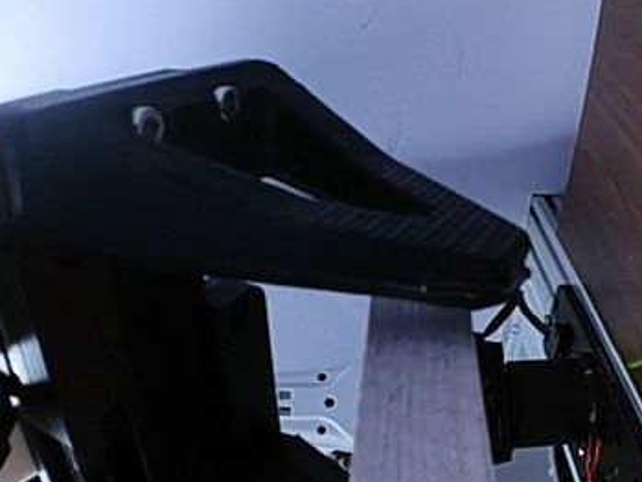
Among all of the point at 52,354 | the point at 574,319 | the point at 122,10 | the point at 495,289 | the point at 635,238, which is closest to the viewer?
the point at 495,289

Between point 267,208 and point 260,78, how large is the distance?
0.045m

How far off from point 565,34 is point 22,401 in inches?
18.86

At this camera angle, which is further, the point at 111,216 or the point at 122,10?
the point at 122,10

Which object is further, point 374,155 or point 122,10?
point 122,10

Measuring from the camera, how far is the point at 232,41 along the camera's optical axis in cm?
50.3

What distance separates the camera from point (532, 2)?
0.454 m

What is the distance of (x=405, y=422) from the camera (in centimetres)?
7.1

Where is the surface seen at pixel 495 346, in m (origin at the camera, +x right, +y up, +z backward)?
(0.120, -0.075, -0.419)

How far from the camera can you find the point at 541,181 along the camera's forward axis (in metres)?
0.558

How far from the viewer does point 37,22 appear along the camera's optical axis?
498mm

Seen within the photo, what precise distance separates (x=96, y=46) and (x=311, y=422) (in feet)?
1.190

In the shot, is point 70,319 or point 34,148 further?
point 70,319

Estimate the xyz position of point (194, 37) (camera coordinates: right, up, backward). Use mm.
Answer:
(-110, 169, -503)

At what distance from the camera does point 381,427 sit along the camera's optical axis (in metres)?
0.071

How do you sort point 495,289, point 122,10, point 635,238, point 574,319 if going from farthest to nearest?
point 122,10 > point 574,319 > point 635,238 > point 495,289

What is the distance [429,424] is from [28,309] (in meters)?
0.072

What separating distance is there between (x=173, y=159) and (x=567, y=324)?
0.423m

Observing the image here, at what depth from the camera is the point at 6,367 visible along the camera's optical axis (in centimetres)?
11.8

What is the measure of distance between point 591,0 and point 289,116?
42.0 cm

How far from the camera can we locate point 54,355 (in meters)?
0.107

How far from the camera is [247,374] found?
16.1 cm

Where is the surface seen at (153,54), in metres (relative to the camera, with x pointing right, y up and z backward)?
(-0.148, 0.158, -0.513)
